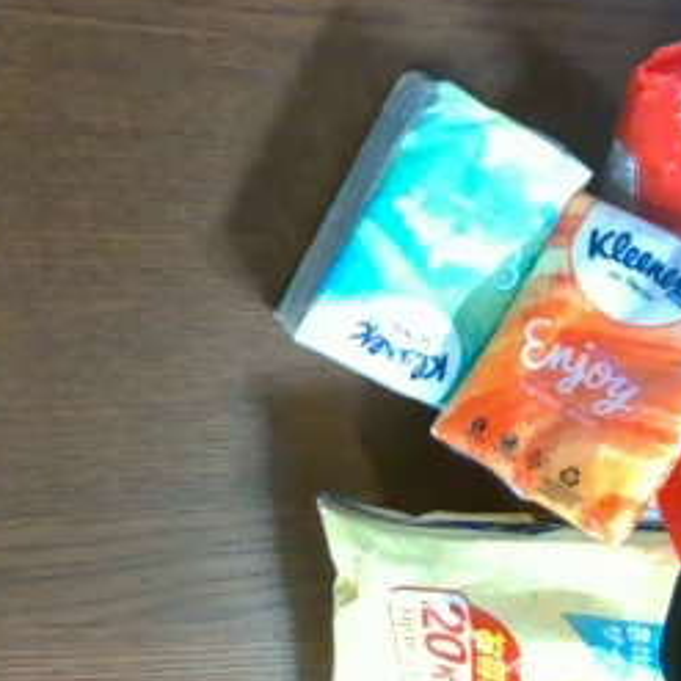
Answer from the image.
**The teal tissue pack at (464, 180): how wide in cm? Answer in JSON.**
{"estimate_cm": 5.2}

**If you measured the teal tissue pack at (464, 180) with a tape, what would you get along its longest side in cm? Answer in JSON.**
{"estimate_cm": 7.3}

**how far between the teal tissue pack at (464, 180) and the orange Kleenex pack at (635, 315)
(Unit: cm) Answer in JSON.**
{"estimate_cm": 5.3}

